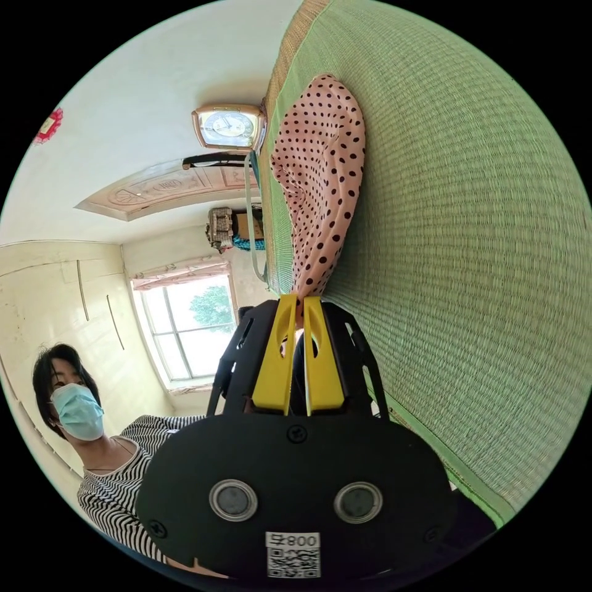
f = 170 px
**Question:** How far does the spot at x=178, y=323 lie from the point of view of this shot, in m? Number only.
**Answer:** 3.04

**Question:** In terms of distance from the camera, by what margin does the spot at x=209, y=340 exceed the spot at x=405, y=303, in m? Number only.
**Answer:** 3.18

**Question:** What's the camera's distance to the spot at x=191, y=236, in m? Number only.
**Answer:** 2.54

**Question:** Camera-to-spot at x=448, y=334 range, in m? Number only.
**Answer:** 0.10

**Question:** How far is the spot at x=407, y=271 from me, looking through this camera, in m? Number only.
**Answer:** 0.13

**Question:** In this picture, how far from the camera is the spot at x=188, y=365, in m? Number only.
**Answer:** 3.36

